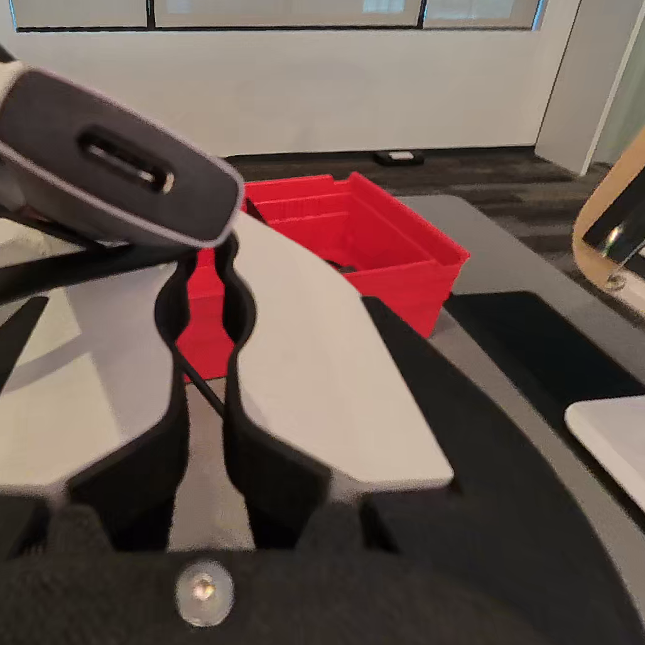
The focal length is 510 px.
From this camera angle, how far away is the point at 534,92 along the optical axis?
130.32 inches

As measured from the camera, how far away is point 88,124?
5.7cm

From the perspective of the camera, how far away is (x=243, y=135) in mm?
2860

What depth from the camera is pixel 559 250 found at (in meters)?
2.42

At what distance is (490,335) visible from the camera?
57.5cm

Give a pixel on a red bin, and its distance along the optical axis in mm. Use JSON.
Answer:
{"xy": [353, 243], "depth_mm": 646}

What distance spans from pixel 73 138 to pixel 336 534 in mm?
57

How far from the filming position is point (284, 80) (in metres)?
2.75

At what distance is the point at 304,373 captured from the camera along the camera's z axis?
0.08 metres

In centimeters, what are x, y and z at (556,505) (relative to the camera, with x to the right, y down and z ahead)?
(2.7, 2.1, 7.4)

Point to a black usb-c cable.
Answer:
(0, 289)

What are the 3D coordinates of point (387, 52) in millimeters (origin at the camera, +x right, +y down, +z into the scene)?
(364, -1578, 2857)

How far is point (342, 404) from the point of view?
0.08 m
